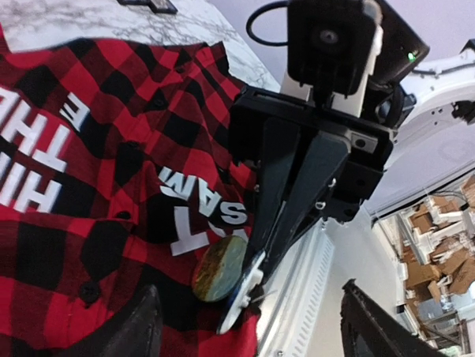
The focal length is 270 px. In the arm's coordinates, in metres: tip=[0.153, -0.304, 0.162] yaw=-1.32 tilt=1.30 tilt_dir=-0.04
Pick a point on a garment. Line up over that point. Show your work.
Garment: at (121, 183)
Spot straight below the gripper: (244, 304)
Gap right in the picture ≈ -0.031 m
Gap up in the picture ≈ 0.107 m
Picture right, in the arm's axes = (cos(yaw), sin(yaw)) = (cos(-1.32), sin(-1.32)) = (0.248, -0.969)
Picture up, in the arm's axes = (-sin(yaw), cos(yaw)) = (0.969, 0.248)
Move = gap right × picture right + gap up × picture up = -0.031 × (0.248, -0.969) + 0.107 × (0.969, 0.248) = (0.096, 0.057) m
New position = tip + move = (0.153, -0.304) + (0.096, 0.057) = (0.249, -0.247) m
Distance to move = √(0.096² + 0.057²) = 0.112 m
Lined up already (within 0.02 m)? 0.112 ≥ 0.02, so no
